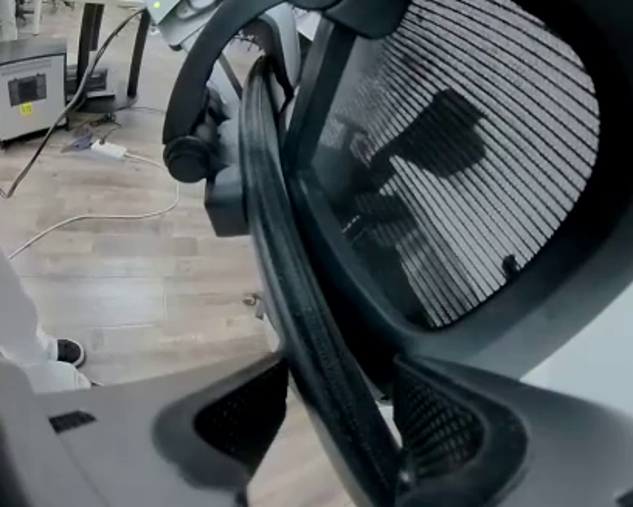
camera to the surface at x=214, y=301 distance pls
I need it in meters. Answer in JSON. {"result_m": 0.940}
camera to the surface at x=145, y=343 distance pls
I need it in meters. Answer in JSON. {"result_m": 0.729}
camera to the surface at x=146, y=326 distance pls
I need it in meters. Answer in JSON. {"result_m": 0.759}
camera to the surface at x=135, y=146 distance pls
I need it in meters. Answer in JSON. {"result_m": 1.097}
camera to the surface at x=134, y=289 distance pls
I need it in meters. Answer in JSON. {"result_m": 0.796}
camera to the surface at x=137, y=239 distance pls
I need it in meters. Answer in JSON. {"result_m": 0.890}
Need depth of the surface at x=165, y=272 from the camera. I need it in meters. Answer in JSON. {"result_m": 0.892}
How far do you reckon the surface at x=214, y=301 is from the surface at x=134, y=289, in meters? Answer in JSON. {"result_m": 0.324}
